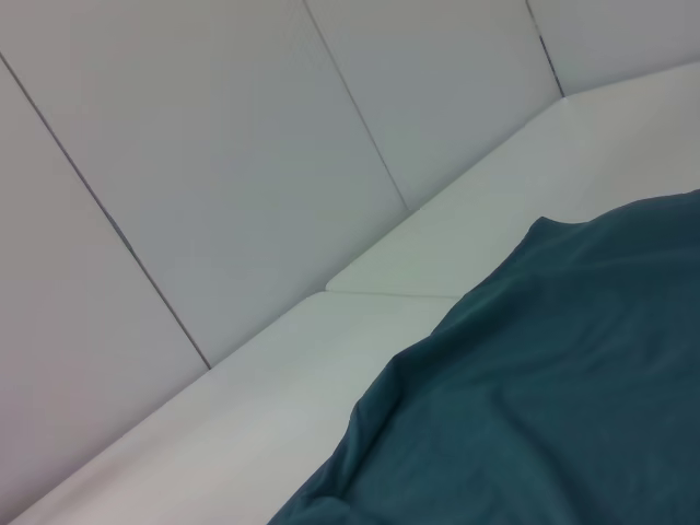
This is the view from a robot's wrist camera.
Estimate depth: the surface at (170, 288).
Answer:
About 32.7 inches.
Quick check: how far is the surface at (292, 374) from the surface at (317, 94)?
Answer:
About 16.6 inches.
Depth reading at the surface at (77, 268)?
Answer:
About 30.3 inches.
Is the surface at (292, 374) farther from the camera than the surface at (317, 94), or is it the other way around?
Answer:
The surface at (317, 94).
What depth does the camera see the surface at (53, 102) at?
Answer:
About 29.5 inches.
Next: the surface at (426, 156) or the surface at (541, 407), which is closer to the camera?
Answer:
The surface at (541, 407).
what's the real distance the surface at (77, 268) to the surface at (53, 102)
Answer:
About 7.4 inches.
